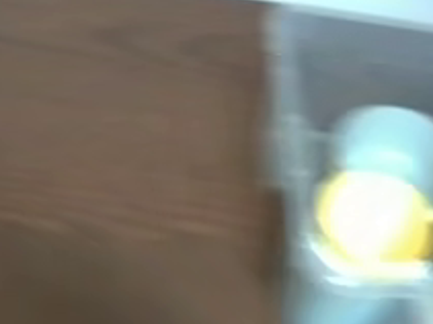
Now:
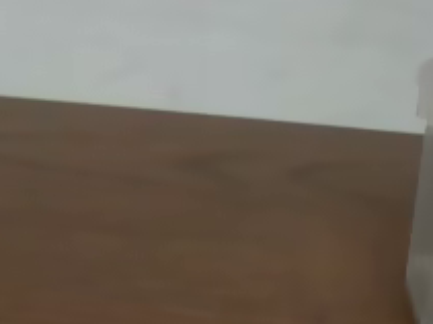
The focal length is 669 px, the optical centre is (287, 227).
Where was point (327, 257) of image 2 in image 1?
[208, 123]
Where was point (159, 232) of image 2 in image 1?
[86, 101]
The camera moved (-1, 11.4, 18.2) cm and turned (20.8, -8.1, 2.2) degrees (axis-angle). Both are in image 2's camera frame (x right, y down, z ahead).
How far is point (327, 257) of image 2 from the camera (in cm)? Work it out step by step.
In image 1: (208, 123)
Lens distortion: small
Without the rotation = (208, 123) rotated by (-20.8, 8.1, -2.2) degrees = (304, 370)
Shift in y = 370 - 257 = 113 px
Pixels from centre = 370 - 227 = 143 px
Depth = (focal length * move down - pixels from centre * move ahead) / shift = (669 * 11.4 - 143 * 18.2) / 113 = (7626.6 - 2602.6) / 113 = 5024 / 113 = 44.5 cm
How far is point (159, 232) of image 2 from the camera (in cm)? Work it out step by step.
In image 1: (86, 101)
Lens distortion: small
Without the rotation = (86, 101) rotated by (-20.8, 8.1, -2.2) degrees = (187, 353)
Shift in y = 353 - 232 = 121 px
Pixels from centre = 353 - 227 = 126 px
Depth = (focal length * move down - pixels from centre * move ahead) / shift = (669 * 11.4 - 126 * 18.2) / 121 = (7626.6 - 2293.2) / 121 = 5333.4 / 121 = 44.1 cm
